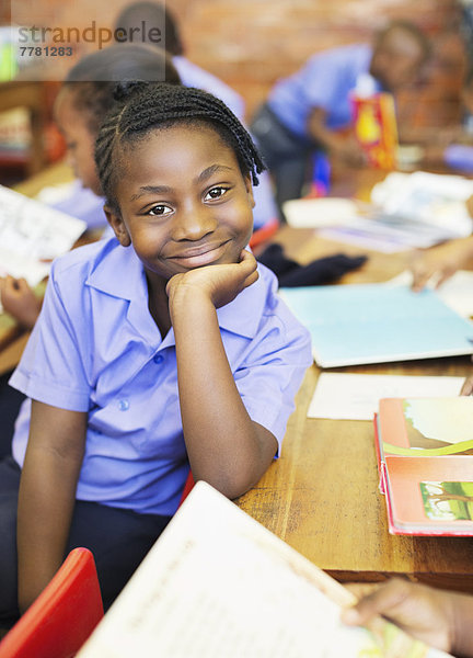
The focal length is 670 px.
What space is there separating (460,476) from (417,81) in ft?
14.0

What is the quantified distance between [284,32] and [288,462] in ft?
14.4

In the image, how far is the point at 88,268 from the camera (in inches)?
40.0

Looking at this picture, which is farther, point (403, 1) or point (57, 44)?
point (403, 1)

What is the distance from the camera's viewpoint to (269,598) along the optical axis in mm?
584

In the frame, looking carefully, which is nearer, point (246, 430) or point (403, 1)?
point (246, 430)

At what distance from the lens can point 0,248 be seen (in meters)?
1.56

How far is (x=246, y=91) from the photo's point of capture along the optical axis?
4859mm

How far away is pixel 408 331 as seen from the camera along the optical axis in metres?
1.26

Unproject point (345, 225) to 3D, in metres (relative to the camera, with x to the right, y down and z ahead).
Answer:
(0.33, -0.32, 2.05)

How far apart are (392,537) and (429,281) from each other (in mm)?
971

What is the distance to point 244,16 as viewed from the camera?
471 cm

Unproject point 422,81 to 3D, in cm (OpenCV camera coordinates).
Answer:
(125, -166, 450)

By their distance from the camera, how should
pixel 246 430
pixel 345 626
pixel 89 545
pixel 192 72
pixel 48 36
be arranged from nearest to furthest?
1. pixel 345 626
2. pixel 246 430
3. pixel 89 545
4. pixel 192 72
5. pixel 48 36

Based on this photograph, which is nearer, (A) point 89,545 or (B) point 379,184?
(A) point 89,545

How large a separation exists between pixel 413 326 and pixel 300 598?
78cm

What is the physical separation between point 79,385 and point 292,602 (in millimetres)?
510

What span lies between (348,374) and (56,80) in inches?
150

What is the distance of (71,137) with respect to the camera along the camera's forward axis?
4.83 feet

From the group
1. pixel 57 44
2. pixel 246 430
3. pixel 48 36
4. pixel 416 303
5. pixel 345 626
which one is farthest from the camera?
pixel 48 36

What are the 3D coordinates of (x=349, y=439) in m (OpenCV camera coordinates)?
(0.16, 0.16, 0.96)

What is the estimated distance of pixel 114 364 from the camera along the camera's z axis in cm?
99

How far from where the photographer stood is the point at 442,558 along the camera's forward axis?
72cm
